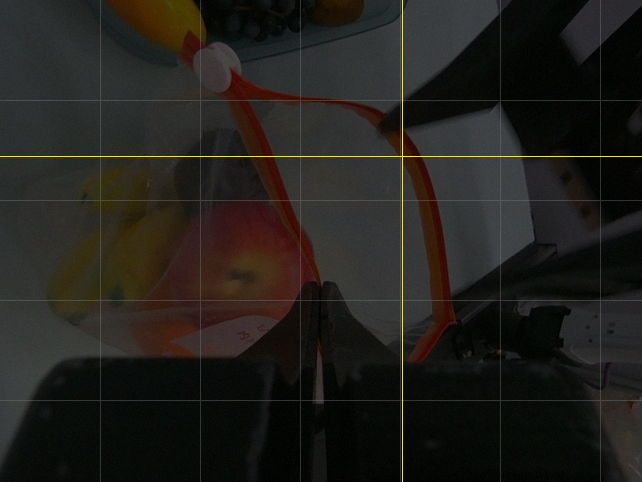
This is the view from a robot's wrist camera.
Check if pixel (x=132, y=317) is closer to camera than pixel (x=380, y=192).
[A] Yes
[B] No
A
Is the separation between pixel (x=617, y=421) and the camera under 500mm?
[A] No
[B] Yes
A
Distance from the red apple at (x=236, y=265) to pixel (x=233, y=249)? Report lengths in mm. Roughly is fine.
8mm
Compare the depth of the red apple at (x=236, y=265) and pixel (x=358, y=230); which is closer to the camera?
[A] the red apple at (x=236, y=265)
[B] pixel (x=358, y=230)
A
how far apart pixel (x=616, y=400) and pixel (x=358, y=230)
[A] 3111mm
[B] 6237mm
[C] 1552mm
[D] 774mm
D
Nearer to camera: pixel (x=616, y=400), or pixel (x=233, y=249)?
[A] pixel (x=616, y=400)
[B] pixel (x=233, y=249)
B
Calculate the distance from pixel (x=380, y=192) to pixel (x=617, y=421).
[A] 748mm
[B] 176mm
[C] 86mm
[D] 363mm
A
